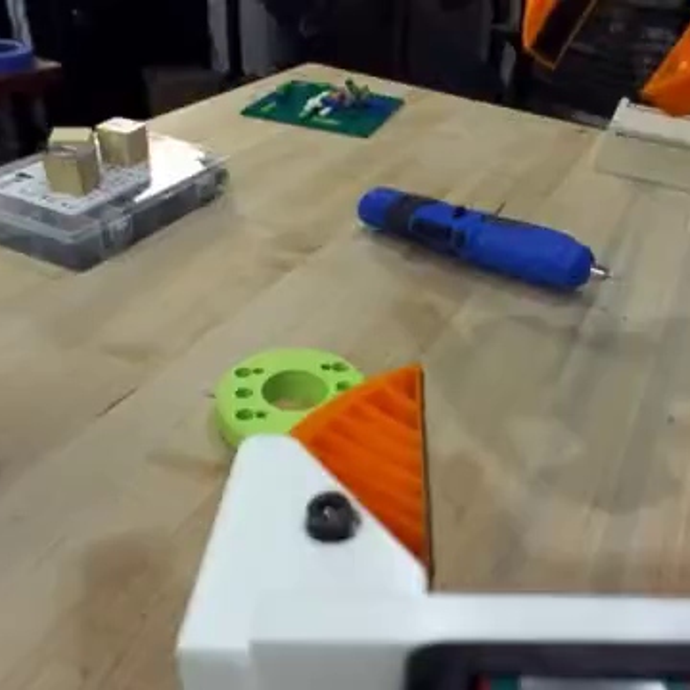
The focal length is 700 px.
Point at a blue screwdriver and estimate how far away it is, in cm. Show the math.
Pixel: (478, 236)
Edge pixels: (359, 205), (606, 275)
Size in the image = √((606 − 359)² + (275 − 205)²) = 257 px
Actual size ≈ 22.1 cm
Distance from the camera = focal length × actual size ÷ size in the image = 700 × 22.1 ÷ 257 = 60.2 cm
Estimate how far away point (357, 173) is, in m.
0.730
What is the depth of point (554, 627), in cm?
8.7
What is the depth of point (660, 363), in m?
0.501
